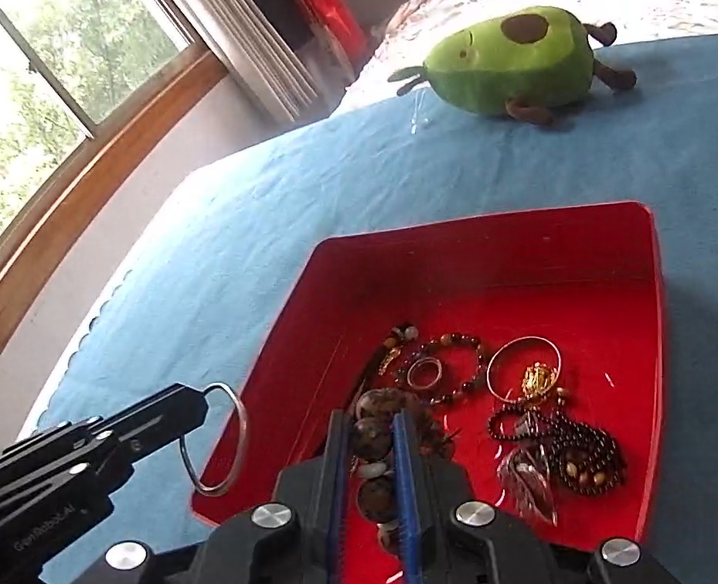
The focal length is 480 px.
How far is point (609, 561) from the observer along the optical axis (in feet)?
0.200

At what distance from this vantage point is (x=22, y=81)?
124.9 cm

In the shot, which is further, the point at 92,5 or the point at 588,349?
the point at 92,5

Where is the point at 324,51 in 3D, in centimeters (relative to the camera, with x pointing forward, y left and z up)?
(224.0, 18.1, 124.7)

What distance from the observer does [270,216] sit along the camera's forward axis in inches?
24.15

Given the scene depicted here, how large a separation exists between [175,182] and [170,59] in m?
0.597

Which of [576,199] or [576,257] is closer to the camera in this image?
[576,257]

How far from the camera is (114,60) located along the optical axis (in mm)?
1564

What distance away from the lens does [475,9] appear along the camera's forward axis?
1.709m

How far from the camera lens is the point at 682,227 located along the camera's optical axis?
0.279 m

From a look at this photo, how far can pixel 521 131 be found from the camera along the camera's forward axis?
44.7 centimetres

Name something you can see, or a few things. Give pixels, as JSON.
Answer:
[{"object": "dark beaded bracelet", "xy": [452, 367]}, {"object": "thin gold ring bangle", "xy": [525, 367]}]

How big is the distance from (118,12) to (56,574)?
2000 millimetres

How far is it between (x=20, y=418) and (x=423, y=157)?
140.5 centimetres

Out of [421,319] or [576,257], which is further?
[421,319]

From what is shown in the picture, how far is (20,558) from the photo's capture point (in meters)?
0.095

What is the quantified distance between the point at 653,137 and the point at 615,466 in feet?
0.964

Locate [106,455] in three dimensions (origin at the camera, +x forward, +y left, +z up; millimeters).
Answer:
(144, 90, -57)
